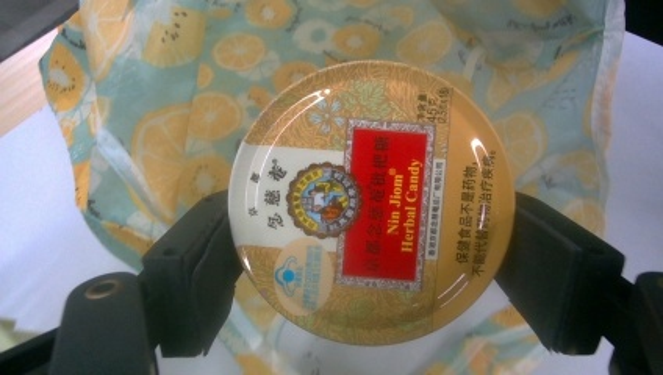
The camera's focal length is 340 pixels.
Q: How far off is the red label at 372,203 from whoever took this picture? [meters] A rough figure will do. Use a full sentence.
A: Looking through the camera, the red label at 372,203 is about 0.07 m away.
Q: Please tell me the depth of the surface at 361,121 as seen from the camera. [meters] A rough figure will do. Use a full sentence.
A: From the viewpoint of this photo, the surface at 361,121 is 0.07 m away.
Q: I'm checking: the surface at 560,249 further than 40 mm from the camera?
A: Yes
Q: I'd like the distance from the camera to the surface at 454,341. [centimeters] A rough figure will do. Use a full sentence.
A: Measured from the camera, the surface at 454,341 is 22 cm away.
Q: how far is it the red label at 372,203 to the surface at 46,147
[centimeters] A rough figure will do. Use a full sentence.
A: The surface at 46,147 lies at a distance from the red label at 372,203 of about 31 cm.
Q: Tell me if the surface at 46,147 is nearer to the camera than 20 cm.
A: No
